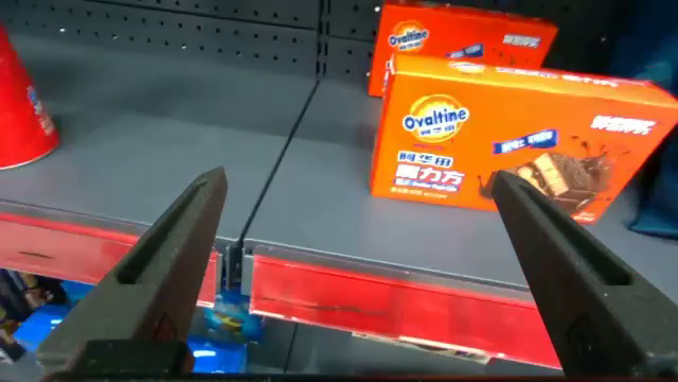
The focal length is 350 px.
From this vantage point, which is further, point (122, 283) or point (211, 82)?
point (211, 82)

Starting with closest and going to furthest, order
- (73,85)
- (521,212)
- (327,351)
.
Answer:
(521,212)
(73,85)
(327,351)

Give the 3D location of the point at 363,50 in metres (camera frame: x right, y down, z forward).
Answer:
(0.034, -0.181, 0.447)

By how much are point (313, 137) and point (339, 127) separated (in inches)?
1.42

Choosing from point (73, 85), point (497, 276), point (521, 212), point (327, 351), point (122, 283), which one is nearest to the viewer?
point (122, 283)

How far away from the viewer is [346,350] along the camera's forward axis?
0.583 metres

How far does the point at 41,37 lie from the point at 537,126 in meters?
0.600

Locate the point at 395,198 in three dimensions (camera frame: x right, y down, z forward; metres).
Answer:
(0.047, 0.007, 0.278)

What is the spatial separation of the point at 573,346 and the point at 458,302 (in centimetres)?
15.6

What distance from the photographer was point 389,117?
0.763ft

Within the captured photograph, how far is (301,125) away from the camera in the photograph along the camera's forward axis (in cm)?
35.9

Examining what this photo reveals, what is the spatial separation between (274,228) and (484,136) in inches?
6.24

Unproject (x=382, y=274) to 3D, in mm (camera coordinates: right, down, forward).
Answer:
(30, 55, 226)

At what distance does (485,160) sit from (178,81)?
13.97 inches

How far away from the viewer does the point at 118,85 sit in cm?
38.7

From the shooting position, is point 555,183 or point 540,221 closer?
point 540,221

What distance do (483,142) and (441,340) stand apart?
14.2 cm

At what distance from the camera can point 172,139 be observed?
0.317 metres

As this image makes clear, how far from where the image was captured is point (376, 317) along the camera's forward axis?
24.2 centimetres

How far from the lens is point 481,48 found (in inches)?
15.51

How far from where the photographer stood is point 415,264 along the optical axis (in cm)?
22.7

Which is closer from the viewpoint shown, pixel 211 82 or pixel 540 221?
pixel 540 221

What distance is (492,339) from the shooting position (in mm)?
238
